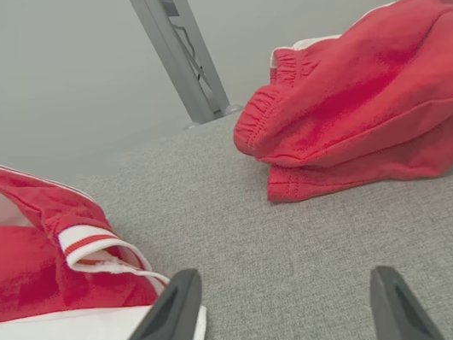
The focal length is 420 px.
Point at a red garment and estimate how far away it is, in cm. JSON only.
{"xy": [380, 99], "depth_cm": 20.3}
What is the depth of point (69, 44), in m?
0.567
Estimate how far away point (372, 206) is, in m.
0.217
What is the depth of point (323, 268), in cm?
19.5
